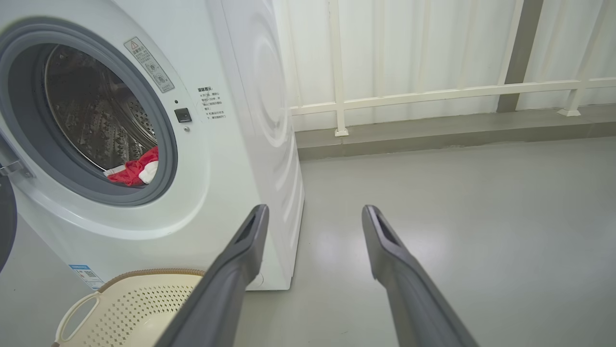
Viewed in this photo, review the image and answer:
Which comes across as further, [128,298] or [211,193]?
[128,298]

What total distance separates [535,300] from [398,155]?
0.825m

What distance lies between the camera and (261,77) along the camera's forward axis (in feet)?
1.625

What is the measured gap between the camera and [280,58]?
2.327ft

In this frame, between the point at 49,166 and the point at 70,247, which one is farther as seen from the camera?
the point at 70,247

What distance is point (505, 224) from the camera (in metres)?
0.719

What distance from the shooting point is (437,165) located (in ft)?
3.520

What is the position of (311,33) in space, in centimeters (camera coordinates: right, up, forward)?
(2.2, 79.5, 115.9)

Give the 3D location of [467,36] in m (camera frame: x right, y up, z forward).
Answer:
(0.782, 0.764, 1.115)

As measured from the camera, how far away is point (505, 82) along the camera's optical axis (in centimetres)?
121.0

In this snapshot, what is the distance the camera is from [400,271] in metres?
0.076

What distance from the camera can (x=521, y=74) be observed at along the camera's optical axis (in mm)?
1184

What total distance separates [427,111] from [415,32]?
1.428 feet

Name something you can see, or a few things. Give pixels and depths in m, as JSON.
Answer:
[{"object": "low grey kerb", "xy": [433, 130], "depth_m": 1.241}, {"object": "white railing", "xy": [433, 94], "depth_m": 1.229}]

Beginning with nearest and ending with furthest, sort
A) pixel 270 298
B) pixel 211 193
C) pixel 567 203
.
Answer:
pixel 211 193 < pixel 270 298 < pixel 567 203

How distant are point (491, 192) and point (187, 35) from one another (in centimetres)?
102.5

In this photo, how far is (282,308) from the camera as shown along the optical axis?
1.970 ft

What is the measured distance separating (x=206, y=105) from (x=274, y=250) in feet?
1.055
